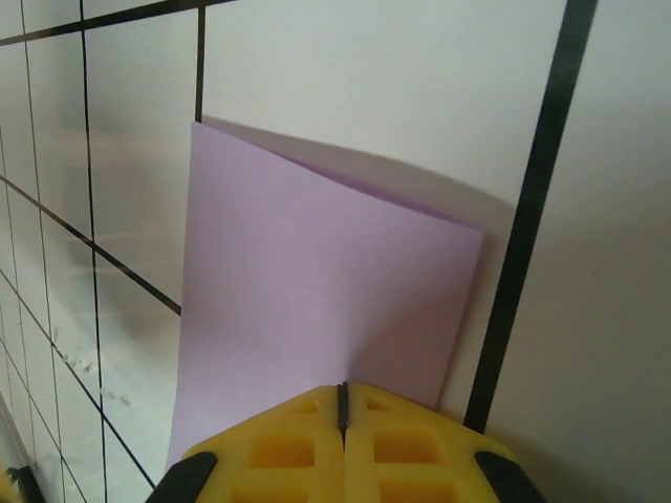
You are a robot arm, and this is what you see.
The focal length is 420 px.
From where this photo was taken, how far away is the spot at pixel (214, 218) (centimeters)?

12.6 cm.

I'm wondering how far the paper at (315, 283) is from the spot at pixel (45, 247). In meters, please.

0.257 m.

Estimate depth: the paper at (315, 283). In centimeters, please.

9.9 cm.

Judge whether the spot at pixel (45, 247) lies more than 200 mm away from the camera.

Yep.

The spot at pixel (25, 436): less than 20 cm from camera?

Nope.

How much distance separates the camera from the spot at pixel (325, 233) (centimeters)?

9.5 cm.

